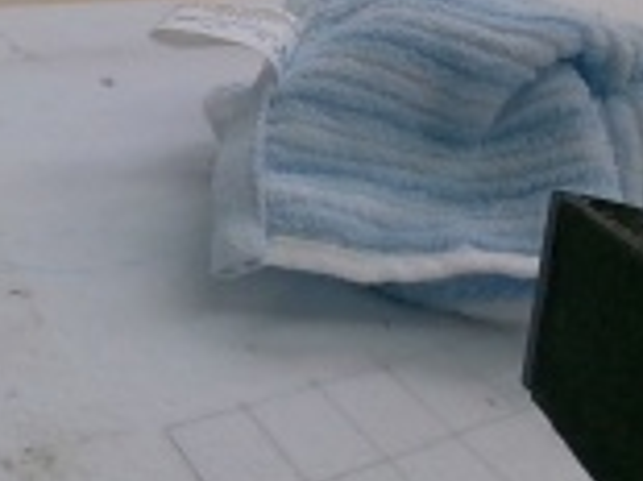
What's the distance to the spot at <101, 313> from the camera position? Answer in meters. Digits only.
0.215
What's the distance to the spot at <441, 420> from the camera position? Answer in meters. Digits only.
0.211
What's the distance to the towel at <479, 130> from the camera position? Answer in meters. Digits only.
0.244
